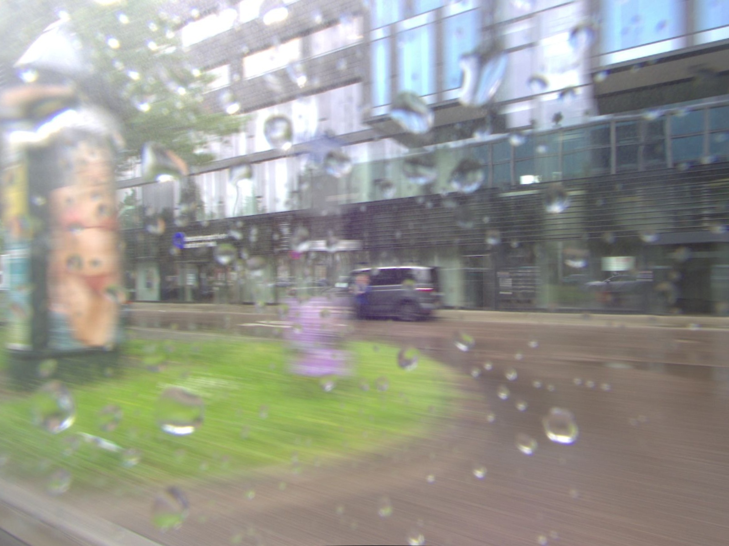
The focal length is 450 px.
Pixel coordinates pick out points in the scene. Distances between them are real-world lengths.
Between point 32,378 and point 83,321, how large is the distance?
0.94m

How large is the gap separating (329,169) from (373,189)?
17.0 metres

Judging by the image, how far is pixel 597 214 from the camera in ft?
55.3

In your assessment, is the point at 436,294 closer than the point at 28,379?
No

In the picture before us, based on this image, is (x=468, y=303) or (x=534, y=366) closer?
(x=534, y=366)

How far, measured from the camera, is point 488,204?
2290 centimetres

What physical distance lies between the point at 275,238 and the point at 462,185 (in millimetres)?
10627

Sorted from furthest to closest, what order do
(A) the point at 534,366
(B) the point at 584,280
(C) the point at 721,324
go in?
(B) the point at 584,280, (C) the point at 721,324, (A) the point at 534,366

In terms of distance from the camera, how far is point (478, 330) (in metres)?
12.9

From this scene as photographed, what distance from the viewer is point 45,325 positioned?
6350 millimetres

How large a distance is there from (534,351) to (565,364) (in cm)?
115

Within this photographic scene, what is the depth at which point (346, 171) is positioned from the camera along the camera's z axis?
543cm

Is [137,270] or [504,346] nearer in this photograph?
[504,346]

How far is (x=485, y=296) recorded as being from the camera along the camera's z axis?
72.8ft

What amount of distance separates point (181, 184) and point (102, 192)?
24.4 meters

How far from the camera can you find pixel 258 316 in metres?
18.8

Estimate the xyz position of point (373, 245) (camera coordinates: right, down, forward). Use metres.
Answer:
(0.45, -1.27, 21.92)

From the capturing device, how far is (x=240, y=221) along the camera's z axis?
26746 millimetres

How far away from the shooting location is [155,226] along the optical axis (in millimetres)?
31060

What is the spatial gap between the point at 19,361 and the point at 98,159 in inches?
118

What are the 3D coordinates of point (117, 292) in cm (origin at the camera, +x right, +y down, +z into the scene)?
(-391, 30, 719)

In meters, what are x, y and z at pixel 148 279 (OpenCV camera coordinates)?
(-17.35, 0.50, 36.45)

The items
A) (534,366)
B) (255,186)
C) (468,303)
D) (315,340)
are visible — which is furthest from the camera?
(255,186)
